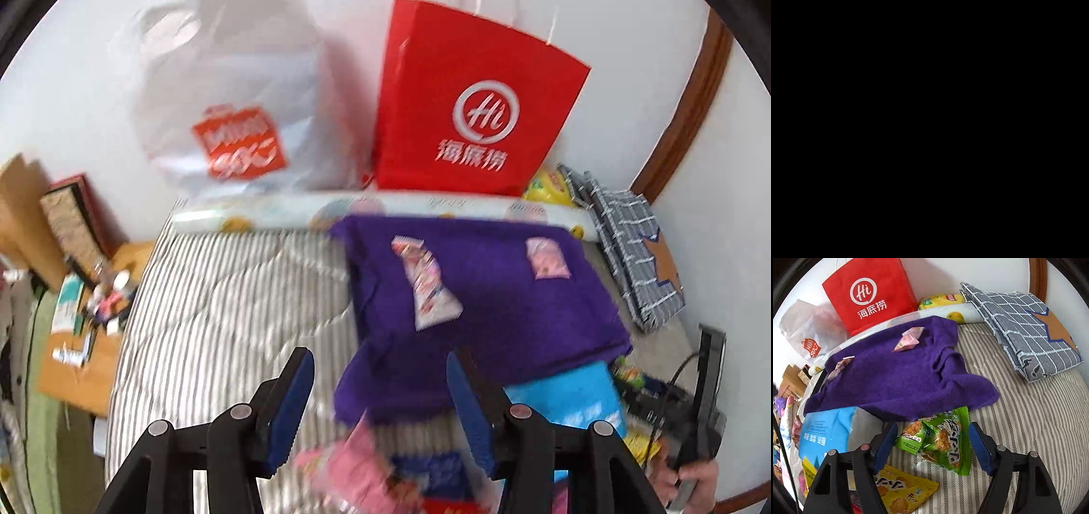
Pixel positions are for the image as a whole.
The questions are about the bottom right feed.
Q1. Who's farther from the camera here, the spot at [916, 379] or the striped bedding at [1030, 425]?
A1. the spot at [916, 379]

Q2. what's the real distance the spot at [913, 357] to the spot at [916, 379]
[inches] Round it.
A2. 2 in

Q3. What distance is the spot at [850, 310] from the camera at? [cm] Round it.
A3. 23 cm

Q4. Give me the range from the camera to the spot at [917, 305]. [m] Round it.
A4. 0.28 m

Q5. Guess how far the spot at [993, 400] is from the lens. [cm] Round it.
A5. 13 cm

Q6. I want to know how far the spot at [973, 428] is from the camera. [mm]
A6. 97 mm

